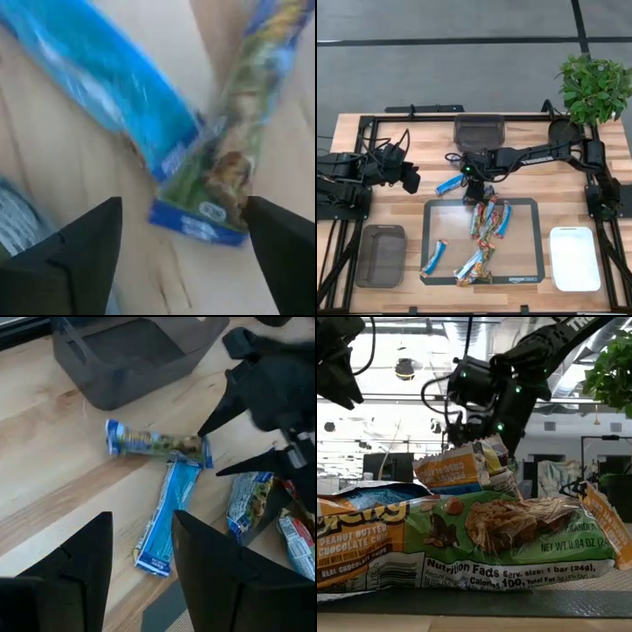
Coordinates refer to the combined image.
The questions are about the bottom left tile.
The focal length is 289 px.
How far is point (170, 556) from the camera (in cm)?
27.9
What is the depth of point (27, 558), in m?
0.269
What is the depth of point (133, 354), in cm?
41.2
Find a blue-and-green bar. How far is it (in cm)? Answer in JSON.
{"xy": [156, 444], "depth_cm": 32.7}
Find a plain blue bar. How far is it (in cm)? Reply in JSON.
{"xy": [165, 516], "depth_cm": 28.9}
